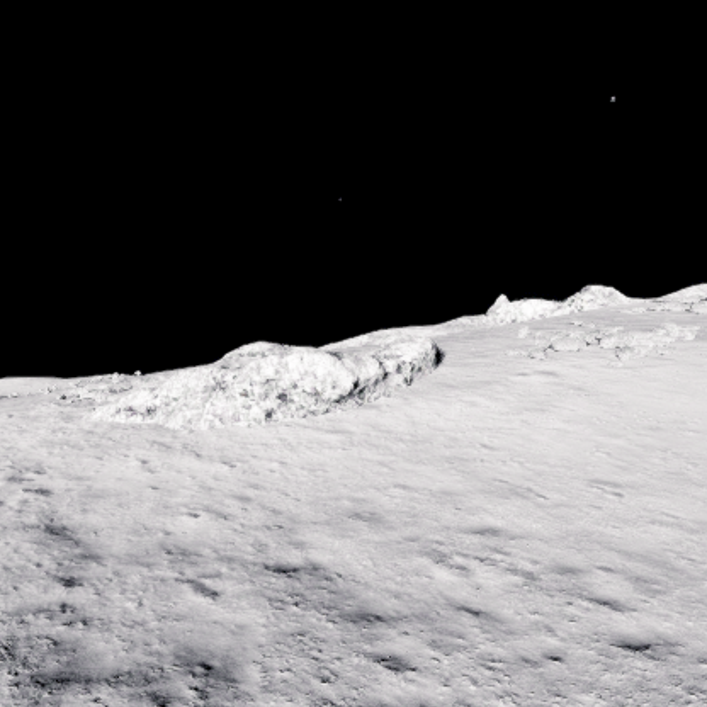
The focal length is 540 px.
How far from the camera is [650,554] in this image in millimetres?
10186

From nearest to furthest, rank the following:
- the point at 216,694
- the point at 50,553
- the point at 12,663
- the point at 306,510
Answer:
the point at 216,694 → the point at 12,663 → the point at 50,553 → the point at 306,510

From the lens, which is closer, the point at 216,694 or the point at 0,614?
the point at 216,694

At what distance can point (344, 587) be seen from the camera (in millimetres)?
9007

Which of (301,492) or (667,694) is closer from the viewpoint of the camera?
(667,694)

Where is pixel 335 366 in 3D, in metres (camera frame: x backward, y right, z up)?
(-20.88, -0.66, -0.63)

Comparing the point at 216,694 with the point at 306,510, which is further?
the point at 306,510

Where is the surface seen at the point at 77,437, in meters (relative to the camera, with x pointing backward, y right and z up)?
(-20.87, -10.58, -3.37)

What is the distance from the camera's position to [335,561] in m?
9.97

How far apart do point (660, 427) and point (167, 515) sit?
15355 mm

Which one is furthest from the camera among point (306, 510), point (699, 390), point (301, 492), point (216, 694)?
point (699, 390)

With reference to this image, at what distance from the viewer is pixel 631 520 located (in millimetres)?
11717

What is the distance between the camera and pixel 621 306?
40.2 m

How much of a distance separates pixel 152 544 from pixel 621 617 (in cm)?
886

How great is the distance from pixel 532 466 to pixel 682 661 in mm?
8235

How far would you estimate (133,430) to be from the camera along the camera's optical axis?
21182mm

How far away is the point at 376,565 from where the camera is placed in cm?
983

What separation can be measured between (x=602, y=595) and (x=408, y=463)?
25.4ft

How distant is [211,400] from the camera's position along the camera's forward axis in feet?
69.3

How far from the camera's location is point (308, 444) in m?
18.2

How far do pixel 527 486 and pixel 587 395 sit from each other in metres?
8.78

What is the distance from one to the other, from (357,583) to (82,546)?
583 cm

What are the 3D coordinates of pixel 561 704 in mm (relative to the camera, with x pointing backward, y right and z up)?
(-6099, 2557, -4321)
